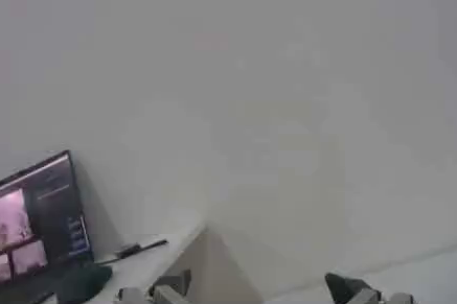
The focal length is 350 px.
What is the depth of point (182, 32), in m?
0.661
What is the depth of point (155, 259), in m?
0.565
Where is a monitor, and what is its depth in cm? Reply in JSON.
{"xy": [22, 216], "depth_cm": 80.6}
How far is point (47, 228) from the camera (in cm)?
77.9
